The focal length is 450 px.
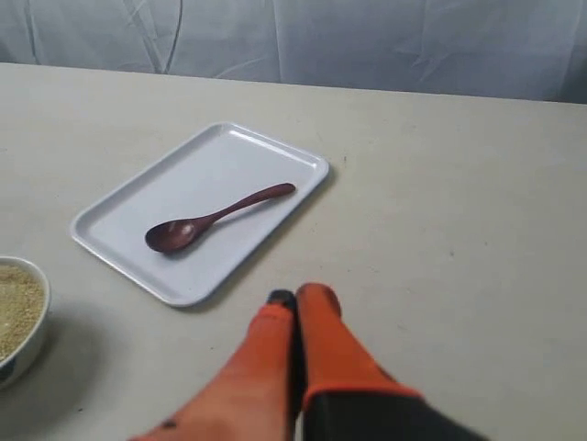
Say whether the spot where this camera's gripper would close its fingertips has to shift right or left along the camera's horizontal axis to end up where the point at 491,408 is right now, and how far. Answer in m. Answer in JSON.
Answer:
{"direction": "right", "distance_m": 0.147}

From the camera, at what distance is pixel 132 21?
866 mm

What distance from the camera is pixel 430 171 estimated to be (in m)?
0.545

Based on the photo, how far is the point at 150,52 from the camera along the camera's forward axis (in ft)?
2.951

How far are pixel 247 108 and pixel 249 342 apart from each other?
0.608 meters

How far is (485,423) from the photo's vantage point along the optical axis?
33.5 centimetres

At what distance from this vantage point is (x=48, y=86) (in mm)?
751

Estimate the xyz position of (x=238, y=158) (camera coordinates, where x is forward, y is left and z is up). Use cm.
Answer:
(57.9, 6.9, 5.6)

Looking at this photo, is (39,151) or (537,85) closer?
(39,151)

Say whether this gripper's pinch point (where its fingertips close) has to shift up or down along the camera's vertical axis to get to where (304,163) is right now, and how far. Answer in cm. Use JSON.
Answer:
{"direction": "up", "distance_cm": 8.2}

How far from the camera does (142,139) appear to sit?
24.71 inches

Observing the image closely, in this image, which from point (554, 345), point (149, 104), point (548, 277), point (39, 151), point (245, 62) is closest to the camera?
point (554, 345)

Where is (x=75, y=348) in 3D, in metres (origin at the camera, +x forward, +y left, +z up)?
(0.397, 0.189, -0.128)

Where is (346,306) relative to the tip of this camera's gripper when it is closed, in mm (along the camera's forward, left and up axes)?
(293, -48, -61)

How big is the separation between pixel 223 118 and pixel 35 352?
38.9cm

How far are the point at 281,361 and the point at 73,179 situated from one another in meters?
0.560

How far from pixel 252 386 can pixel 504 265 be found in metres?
0.421

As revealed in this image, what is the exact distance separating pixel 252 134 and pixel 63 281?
288 millimetres

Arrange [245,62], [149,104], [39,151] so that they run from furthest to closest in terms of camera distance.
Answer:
[245,62]
[149,104]
[39,151]

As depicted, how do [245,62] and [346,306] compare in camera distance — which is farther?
[245,62]

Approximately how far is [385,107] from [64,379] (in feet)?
1.677

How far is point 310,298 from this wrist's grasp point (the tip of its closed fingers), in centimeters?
1.3

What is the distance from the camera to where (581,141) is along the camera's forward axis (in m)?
0.570

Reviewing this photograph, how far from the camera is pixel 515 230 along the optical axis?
0.470 meters

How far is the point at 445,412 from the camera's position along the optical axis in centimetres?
34.2

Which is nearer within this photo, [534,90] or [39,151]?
[39,151]

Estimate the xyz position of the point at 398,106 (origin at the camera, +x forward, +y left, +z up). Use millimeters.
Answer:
(654, -153, 138)
